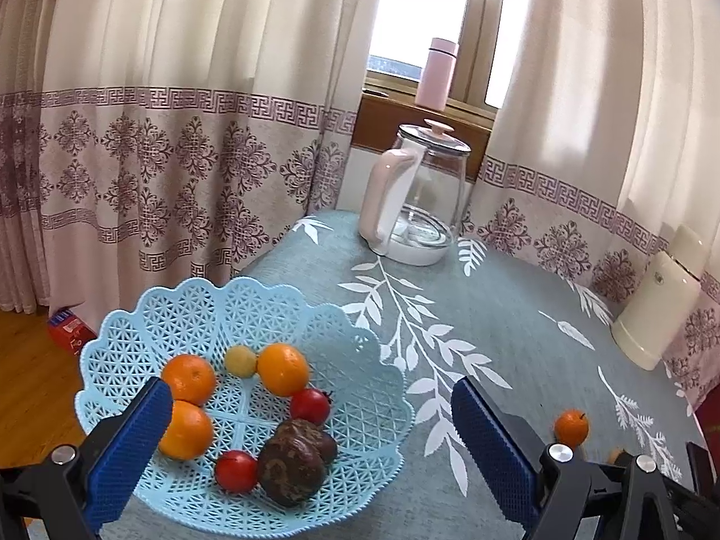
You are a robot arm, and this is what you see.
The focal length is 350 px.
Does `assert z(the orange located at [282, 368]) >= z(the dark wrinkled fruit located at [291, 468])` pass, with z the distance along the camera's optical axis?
Yes.
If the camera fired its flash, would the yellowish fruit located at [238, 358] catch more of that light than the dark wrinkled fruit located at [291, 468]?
No.
